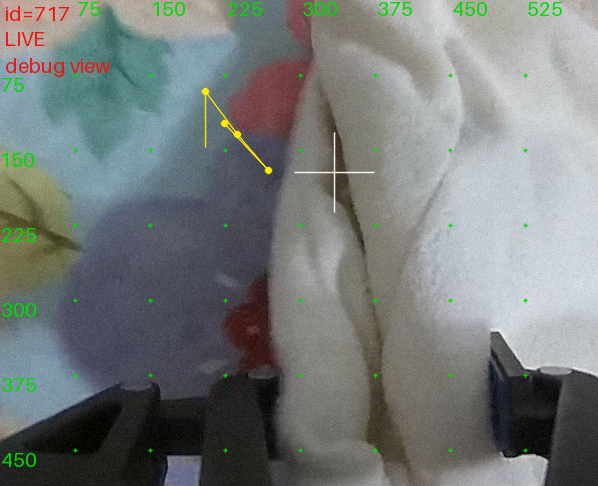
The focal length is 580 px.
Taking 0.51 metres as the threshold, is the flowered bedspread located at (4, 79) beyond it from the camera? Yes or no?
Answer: No.
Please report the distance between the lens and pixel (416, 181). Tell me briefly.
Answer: 0.158 metres or so.
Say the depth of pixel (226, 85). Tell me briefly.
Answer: I'd estimate 0.242 metres.
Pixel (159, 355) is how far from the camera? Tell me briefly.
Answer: Close to 0.187 metres.
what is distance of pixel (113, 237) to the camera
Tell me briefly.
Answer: Estimated at 0.199 metres.
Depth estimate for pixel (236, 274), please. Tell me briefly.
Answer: Depth: 0.207 metres.
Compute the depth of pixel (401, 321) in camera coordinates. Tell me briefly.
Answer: I'd estimate 0.139 metres.
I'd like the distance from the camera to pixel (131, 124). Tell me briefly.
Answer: 0.219 metres from the camera.
